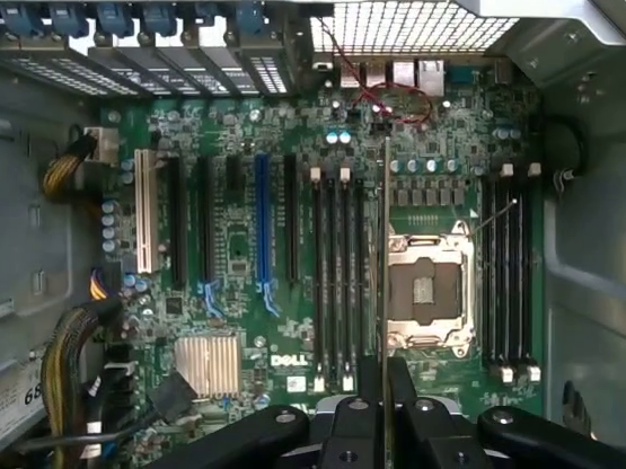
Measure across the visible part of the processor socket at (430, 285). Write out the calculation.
Physical size ≈ 8.2 cm
Edge pixels: (430, 236), (430, 346)
Size in the image = 346 − 236 = 110 px
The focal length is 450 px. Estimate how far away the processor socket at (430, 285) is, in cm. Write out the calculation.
Depth = focal length × physical size / size in the image = 450 × 8.2 / 110 = 33.5 cm
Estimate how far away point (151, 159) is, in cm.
31.1
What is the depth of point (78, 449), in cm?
26.4
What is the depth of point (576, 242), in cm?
29.5
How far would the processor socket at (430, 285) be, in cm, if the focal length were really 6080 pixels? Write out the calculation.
Depth = focal length × physical size / size in the image = 6080 × 8.2 / 110 = 453.2 cm
